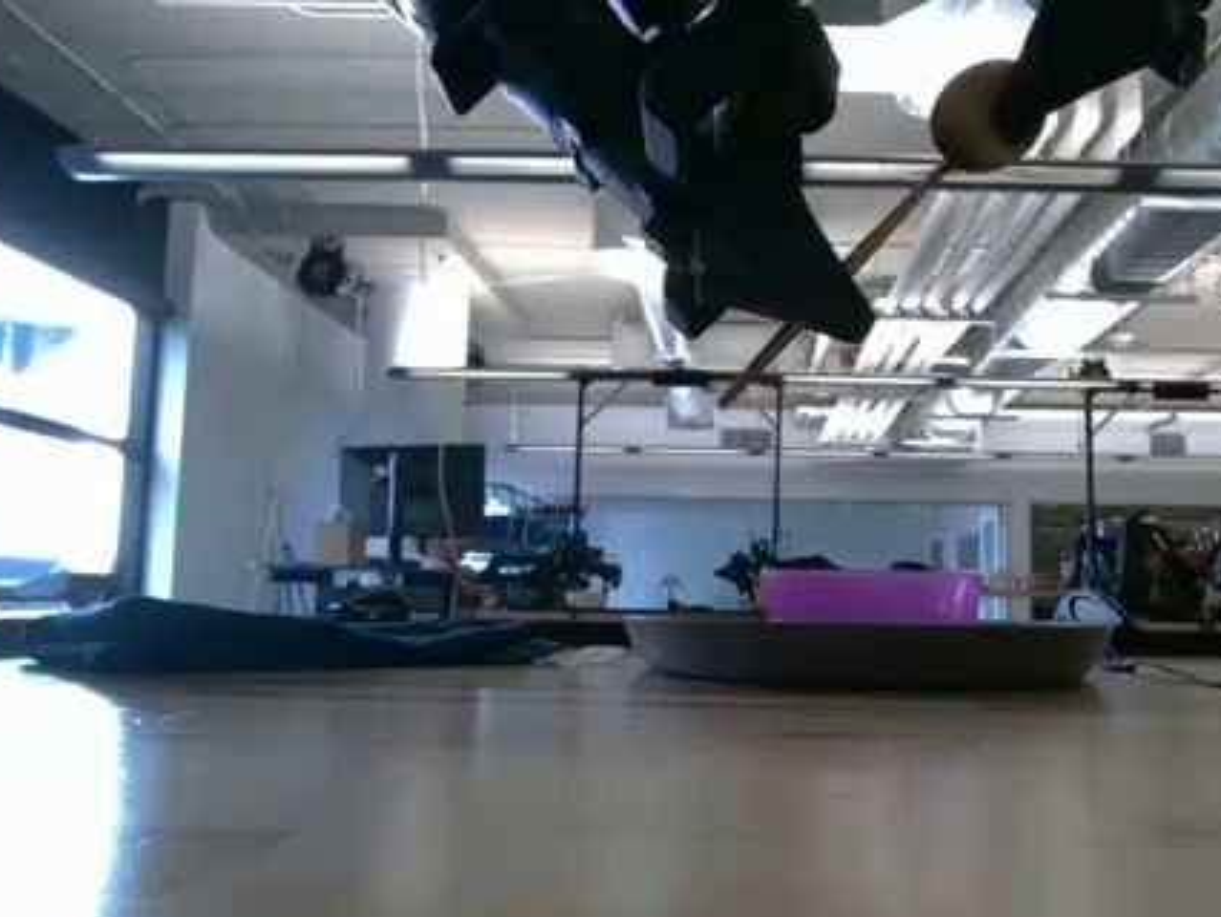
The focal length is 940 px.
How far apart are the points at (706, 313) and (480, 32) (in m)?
0.163
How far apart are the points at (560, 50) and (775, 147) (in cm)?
10.0
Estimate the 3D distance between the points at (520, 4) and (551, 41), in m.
0.021
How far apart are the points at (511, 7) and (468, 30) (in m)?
0.022
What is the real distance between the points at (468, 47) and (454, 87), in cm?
1.8
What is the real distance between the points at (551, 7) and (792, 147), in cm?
12.0
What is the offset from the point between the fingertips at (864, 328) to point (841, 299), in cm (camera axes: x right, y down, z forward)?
-1.0, -1.0, -0.8
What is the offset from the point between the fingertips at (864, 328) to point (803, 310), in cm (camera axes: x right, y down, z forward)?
-2.6, -0.6, -0.4
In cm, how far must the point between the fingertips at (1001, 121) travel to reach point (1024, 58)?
2.7
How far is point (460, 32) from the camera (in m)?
0.395
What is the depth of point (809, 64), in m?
0.387
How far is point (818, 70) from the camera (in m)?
0.394
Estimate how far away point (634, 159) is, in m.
0.381
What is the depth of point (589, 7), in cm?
39.0
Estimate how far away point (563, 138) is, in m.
0.400
